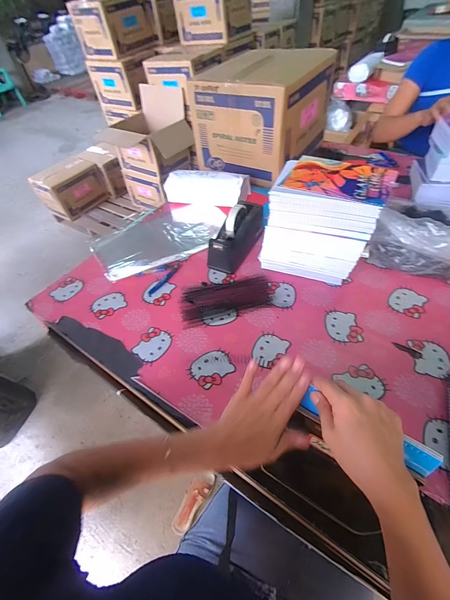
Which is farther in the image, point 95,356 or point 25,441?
point 25,441

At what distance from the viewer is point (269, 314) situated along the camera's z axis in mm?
660

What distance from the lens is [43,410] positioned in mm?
1505

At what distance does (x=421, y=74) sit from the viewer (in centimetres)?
105.9

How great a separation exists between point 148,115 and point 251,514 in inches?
107.78

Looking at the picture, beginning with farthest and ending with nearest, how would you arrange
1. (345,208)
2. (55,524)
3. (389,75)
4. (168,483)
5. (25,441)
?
1. (389,75)
2. (25,441)
3. (168,483)
4. (345,208)
5. (55,524)

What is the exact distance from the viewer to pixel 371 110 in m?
1.910

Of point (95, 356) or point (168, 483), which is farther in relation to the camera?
point (168, 483)

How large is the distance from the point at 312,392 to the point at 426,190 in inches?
27.70

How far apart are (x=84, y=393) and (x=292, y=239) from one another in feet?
4.578

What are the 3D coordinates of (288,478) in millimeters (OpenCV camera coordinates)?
(96, 270, 437)

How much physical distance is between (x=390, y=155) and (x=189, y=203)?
2.617 ft

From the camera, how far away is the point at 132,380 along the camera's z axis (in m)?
0.572

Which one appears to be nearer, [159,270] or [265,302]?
[265,302]

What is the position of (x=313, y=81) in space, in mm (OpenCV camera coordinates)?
(288, -710, 938)

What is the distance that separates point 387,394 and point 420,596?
0.963 ft

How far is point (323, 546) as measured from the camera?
0.418m

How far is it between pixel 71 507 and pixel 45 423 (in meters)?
1.446

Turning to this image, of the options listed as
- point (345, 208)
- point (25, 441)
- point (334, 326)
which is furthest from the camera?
point (25, 441)

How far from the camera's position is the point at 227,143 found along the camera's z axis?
3.292 ft

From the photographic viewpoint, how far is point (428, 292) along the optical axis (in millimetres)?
668

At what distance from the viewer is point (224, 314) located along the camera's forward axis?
66.9 cm

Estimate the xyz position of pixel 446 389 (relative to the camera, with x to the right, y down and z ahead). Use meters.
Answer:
(0.395, 0.160, 0.516)
